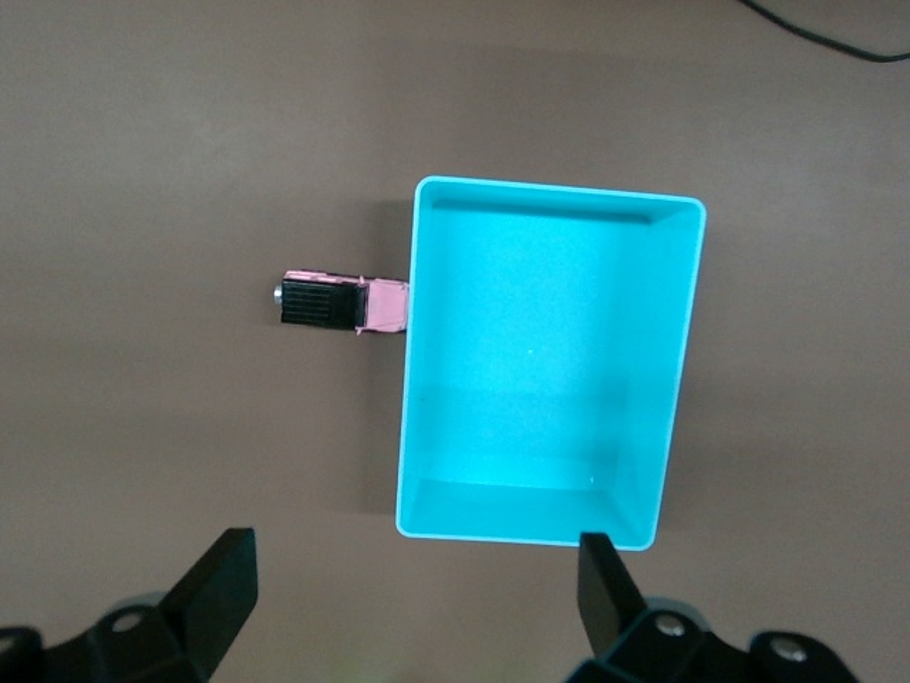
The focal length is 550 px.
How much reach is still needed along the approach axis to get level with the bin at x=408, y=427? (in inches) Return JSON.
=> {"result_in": 13.0}
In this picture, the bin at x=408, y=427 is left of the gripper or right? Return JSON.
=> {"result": "left"}
